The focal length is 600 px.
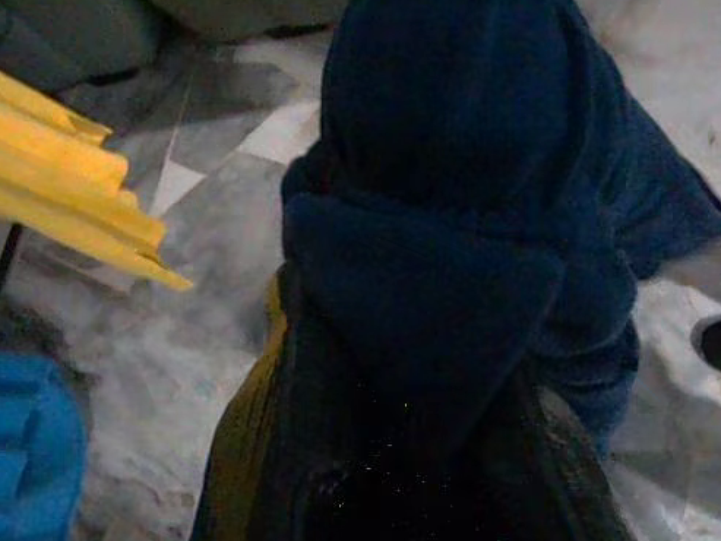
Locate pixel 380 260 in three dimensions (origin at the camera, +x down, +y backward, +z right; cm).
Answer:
(-0.1, -6.8, 0.2)

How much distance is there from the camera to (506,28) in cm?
7.9

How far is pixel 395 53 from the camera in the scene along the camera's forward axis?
80 millimetres

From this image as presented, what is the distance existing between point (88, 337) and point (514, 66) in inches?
41.06

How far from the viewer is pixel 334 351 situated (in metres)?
0.066

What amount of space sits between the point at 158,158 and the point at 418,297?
105.6 centimetres

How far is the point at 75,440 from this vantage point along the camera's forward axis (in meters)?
0.817

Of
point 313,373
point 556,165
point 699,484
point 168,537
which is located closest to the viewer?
point 313,373

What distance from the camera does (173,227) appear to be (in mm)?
982

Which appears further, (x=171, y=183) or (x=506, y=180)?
(x=171, y=183)

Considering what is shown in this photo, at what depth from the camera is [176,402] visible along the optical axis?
89.1 centimetres

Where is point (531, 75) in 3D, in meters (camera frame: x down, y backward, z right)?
(-0.026, -0.079, 0.023)

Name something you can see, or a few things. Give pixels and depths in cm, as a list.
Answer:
- navy cloth (480, 203): 7.8 cm

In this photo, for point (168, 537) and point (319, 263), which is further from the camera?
point (168, 537)

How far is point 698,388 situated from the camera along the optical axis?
65.9cm

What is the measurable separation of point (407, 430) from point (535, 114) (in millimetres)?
44

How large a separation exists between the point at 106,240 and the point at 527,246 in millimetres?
687

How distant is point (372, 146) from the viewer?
0.080 meters
